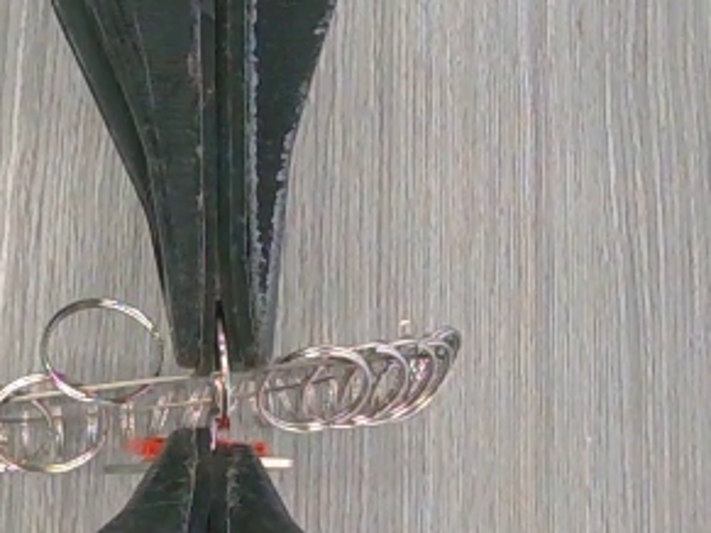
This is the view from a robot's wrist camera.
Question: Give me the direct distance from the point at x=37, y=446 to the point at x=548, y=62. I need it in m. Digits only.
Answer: 0.288

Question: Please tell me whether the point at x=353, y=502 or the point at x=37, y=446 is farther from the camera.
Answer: point at x=353, y=502

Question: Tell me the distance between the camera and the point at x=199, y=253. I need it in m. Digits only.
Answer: 0.146

